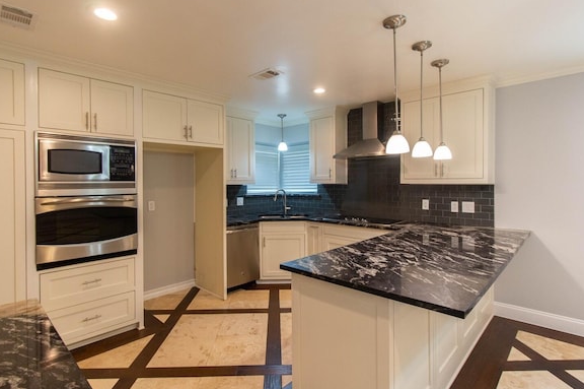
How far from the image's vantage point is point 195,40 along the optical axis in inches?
85.4

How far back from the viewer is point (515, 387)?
2.17 metres

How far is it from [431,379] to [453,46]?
2.28 metres

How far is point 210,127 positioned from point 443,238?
257cm

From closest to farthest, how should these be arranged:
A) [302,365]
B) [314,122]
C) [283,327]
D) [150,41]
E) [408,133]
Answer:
[302,365]
[150,41]
[283,327]
[408,133]
[314,122]

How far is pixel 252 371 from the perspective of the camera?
2302 mm

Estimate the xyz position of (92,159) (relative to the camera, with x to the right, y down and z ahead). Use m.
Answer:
(-1.69, -0.29, 2.54)

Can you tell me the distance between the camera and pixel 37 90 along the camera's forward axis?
229cm

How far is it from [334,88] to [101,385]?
3295mm

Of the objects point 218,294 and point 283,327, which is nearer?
point 283,327

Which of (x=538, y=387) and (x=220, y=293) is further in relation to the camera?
(x=220, y=293)

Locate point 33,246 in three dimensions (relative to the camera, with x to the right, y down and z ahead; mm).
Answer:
(-1999, 400, 2308)

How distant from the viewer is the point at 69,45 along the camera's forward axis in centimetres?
217

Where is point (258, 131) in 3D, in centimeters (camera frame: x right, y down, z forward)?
(-55, -100, 486)

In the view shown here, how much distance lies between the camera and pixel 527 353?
8.45 ft

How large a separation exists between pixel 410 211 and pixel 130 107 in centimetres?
326

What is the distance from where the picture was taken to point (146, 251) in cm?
370

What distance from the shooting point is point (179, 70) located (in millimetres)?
2724

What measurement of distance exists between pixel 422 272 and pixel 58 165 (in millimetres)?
2745

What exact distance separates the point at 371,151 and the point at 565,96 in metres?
1.75

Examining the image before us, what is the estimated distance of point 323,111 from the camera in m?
4.22

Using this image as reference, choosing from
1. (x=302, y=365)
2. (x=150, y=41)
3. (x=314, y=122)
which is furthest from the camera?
(x=314, y=122)

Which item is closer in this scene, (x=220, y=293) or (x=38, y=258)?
(x=38, y=258)
